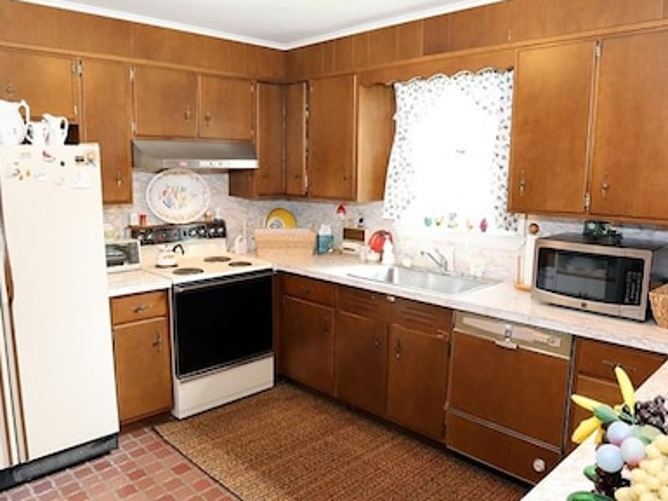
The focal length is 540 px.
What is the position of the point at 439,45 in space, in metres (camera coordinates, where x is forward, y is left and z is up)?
(3.13, -0.60, 1.16)

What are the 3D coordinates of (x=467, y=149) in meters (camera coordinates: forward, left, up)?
(3.40, -0.82, 0.62)

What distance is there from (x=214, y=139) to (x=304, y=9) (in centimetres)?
109

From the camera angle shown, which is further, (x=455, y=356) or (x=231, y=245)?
(x=231, y=245)

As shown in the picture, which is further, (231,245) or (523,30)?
(231,245)

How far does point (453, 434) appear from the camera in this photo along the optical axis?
2921mm

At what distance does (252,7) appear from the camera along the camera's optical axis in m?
3.13

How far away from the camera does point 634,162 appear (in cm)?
250

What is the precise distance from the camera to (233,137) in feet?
12.6

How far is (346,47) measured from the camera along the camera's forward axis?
142 inches

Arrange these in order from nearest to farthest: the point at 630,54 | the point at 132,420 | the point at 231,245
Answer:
the point at 630,54 → the point at 132,420 → the point at 231,245

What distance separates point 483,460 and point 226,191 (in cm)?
261

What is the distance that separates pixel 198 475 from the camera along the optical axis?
2.79 metres

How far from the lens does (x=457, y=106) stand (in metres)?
3.41

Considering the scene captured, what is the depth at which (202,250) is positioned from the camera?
4008mm

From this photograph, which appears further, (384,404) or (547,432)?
(384,404)

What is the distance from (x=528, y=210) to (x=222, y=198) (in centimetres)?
228

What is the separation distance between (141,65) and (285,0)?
1.02 metres

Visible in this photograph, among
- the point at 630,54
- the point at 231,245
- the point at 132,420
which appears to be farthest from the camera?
the point at 231,245

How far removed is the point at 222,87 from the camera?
375cm

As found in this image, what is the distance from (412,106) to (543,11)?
1062 millimetres

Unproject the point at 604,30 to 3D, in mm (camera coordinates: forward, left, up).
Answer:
(2533, -1224, 997)

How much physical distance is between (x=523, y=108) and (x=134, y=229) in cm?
255
